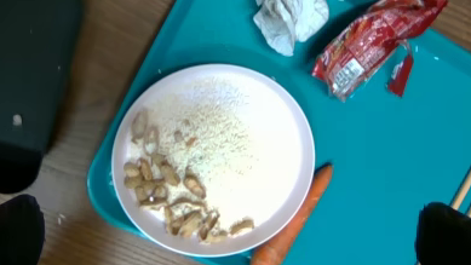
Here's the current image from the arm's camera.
I need to move sideways to line up with the red wrapper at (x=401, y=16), and the move is 15 cm right.
Seen from the wrist camera, the teal tray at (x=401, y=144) is offset from the fingertips by 17 cm right.
Counting only the direction the gripper points, the teal tray is ahead of the jaw tips by 26 cm.
I need to move sideways to line up with the white bowl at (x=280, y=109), and the move is 5 cm right.
The lateral offset of the white tissue from the gripper fingertips is 5 cm right.
Measured from the fingertips, the plate at (x=214, y=85) is 27 cm away.
